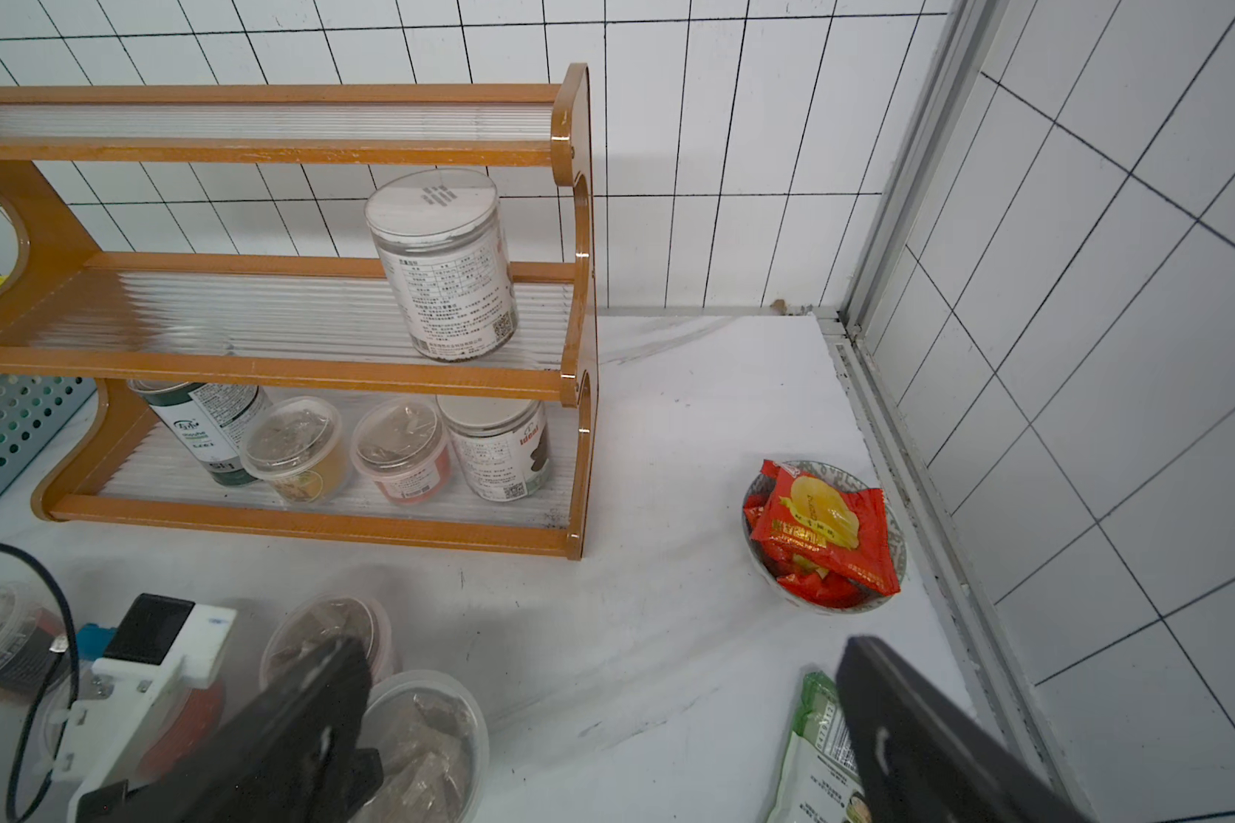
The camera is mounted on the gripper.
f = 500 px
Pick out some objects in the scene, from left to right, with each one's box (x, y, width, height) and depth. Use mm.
- dark green can: [128, 380, 142, 106], 409 mm
- clear plastic container: [241, 396, 111, 107], 416 mm
- clear plastic container: [351, 399, 101, 106], 412 mm
- white labeled can: [365, 168, 153, 193], 293 mm
- white labeled can: [437, 396, 114, 106], 393 mm
- round metal bowl: [740, 460, 166, 155], 413 mm
- red snack packet: [751, 460, 149, 135], 373 mm
- green snack packet: [767, 672, 105, 151], 314 mm
- red snack packet: [777, 571, 89, 38], 365 mm

